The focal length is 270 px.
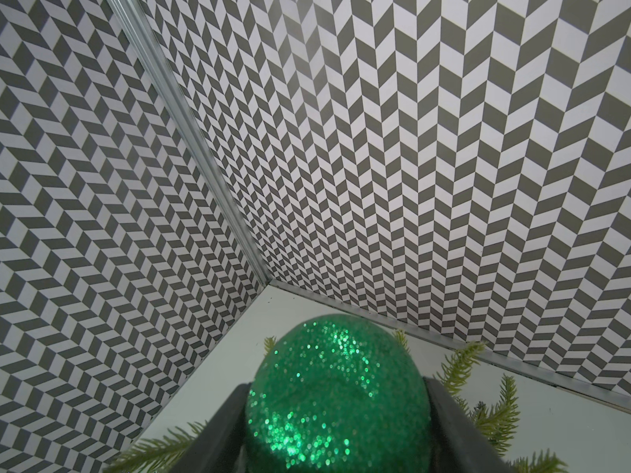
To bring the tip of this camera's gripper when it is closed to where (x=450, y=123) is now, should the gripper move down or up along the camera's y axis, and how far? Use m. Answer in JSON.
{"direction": "up", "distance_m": 0.173}

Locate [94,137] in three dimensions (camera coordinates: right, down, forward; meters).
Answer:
(-0.374, -0.156, 0.453)

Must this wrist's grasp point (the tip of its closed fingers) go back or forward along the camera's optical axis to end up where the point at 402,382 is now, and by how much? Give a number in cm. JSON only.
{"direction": "back", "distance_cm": 2.8}

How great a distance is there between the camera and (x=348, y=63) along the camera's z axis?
328mm

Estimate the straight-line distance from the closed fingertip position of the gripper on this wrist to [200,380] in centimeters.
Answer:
62.3

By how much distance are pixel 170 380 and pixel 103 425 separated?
135mm

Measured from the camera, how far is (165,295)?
1.926 ft

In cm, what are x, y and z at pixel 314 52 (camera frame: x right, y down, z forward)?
(-0.1, -21.9, 34.3)

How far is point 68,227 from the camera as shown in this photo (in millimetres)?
439

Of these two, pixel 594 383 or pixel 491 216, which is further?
pixel 594 383

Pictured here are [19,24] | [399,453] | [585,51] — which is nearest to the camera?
[399,453]

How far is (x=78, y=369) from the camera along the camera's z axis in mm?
473

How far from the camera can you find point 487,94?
0.273m

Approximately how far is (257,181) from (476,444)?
542mm

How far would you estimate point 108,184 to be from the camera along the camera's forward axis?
0.478 meters

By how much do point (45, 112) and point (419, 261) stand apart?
62.0cm

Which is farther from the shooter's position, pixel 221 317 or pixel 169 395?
pixel 221 317

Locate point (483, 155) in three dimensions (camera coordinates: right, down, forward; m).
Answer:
(0.192, -0.086, 0.304)

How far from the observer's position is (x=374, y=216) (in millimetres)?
441

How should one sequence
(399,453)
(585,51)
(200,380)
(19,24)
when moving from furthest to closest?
1. (200,380)
2. (19,24)
3. (585,51)
4. (399,453)

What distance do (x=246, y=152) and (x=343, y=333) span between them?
507 millimetres

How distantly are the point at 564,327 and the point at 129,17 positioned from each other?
0.821m

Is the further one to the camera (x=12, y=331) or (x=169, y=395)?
(x=12, y=331)

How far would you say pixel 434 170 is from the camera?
34.3cm

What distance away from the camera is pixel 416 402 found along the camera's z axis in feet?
0.215

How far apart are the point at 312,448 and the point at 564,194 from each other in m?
0.365

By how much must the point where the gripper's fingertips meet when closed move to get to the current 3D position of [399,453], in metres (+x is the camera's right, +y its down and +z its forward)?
(0.018, -0.009, -0.036)
